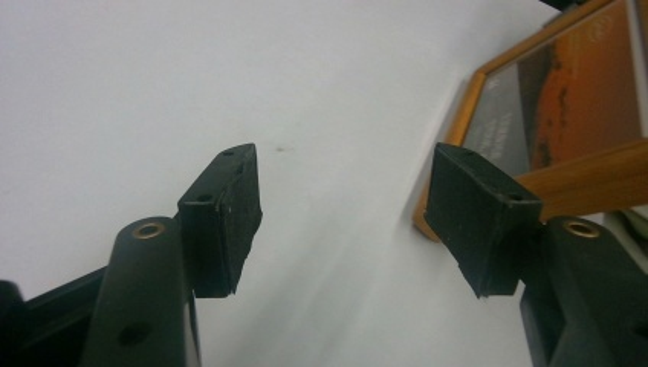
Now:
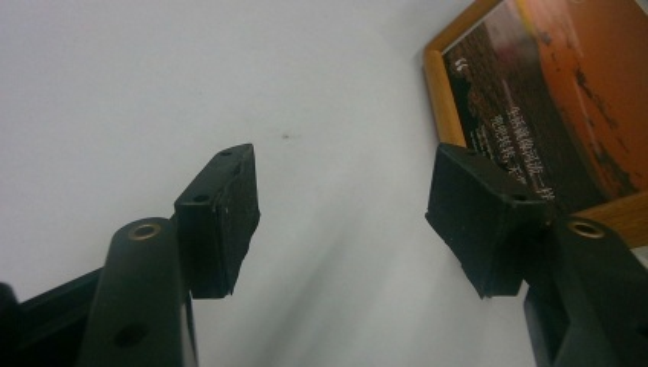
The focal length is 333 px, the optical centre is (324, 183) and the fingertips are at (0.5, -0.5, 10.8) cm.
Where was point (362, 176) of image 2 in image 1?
[353, 186]
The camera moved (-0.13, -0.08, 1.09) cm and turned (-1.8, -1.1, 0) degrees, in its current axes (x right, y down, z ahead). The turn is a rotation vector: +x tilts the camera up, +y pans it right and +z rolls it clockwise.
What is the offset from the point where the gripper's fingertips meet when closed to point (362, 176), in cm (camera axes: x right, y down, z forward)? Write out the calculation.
Same point in image 1: (353, 186)
Lens distortion: small
With the camera's turn undone = (353, 186) rotated by (1.8, 1.1, 0) degrees = (359, 176)
Shift in x = 359 - 362 = -3 px, too small to triangulate
Depth by eye: about 19.3 cm
Right of the camera = (x - centre x) * depth / focal length = (362 - 324) * 19.3 / 333 = 2.2 cm
Down from the camera = (y - centre y) * depth / focal length = (176 - 183) * 19.3 / 333 = -0.4 cm
From the fingertips = (right, down, depth) - fingertips = (2.2, -0.4, 19.3) - (0.5, -0.5, 10.8) = (1.7, 0.1, 8.5) cm
Is that point where the fingertips would close? no
